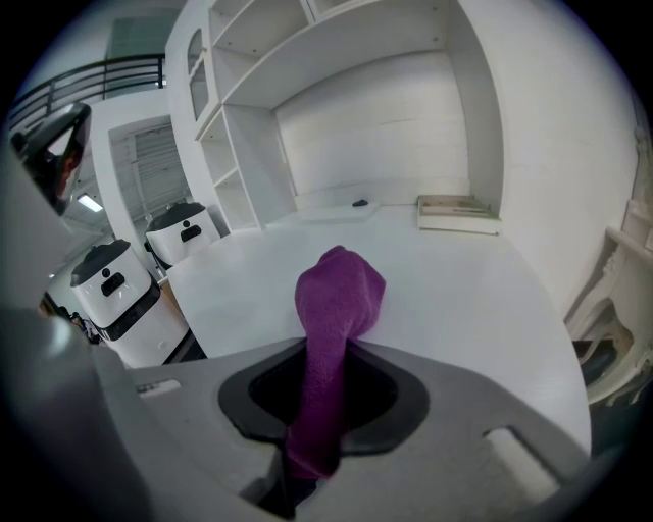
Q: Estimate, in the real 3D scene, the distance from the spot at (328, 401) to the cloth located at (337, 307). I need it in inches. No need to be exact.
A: About 2 inches.
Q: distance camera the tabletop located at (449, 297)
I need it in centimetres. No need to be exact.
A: About 13 centimetres.
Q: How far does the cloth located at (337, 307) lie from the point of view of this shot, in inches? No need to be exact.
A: About 4 inches.
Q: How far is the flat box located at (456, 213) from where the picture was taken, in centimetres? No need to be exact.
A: About 23 centimetres.
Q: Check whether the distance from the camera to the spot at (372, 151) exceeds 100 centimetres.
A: No.
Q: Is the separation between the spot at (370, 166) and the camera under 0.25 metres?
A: No.
